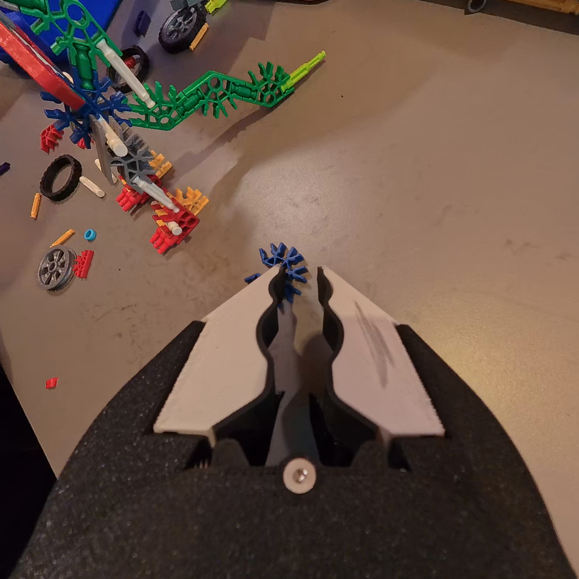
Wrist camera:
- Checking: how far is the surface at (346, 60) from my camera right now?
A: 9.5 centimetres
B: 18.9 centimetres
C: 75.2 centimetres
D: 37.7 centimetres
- B
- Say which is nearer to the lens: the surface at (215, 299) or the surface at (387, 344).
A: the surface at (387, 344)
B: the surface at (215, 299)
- A
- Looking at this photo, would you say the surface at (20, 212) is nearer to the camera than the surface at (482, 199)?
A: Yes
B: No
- B
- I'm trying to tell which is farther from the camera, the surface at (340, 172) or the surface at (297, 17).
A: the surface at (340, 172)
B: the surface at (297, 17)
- B
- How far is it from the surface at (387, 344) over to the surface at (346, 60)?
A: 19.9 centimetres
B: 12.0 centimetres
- A
